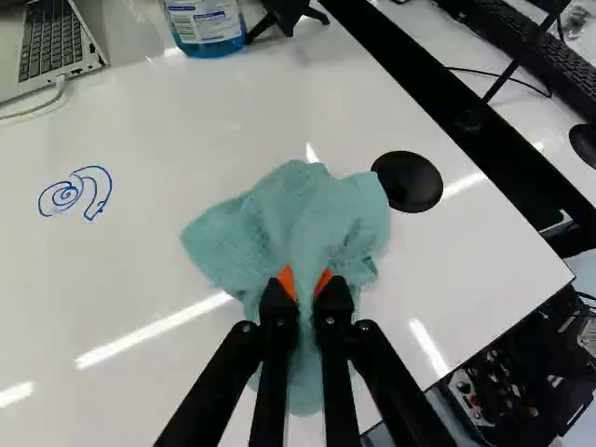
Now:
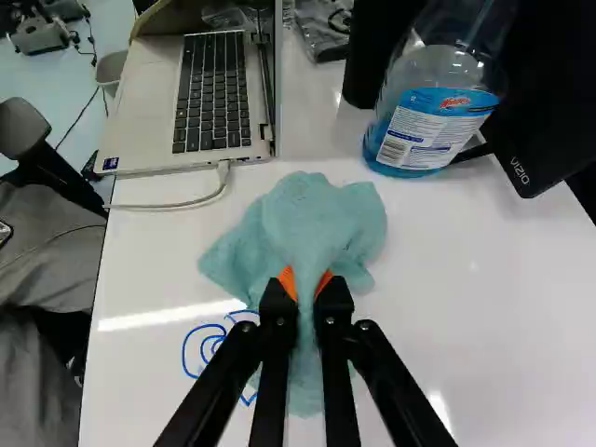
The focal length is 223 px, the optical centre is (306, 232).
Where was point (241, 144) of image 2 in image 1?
[74, 61]
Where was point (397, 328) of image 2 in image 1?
[208, 149]
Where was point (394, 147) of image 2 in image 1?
[182, 22]
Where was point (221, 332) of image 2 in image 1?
[67, 184]
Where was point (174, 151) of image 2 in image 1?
[20, 80]
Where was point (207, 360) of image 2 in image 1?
[57, 203]
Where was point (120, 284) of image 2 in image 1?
out of view
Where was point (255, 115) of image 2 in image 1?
[86, 39]
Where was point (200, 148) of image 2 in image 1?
[41, 73]
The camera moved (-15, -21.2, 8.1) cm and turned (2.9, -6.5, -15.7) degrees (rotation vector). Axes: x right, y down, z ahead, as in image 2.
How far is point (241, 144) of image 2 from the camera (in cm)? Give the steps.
In image 1: (74, 61)
Lens distortion: too large to triangulate
Estimated depth ≈ 29.0 cm
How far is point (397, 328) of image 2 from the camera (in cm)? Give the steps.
In image 1: (208, 149)
Lens distortion: small
Corrected for the turn = (208, 149) rotated by (-2.9, 6.5, 15.7) degrees = (261, 146)
Disparity in y = 146 − 328 = -182 px
Pixels from centre = 146 − 232 = -86 px
Depth = (focal length × move down − pixels from centre × move ahead) ÷ disparity = (223 × (-21.2) − (-86) × 8.1) ÷ (-182) = (-4727.6 − (-696.6)) ÷ (-182) = -4031 ÷ (-182) = 22.1 cm
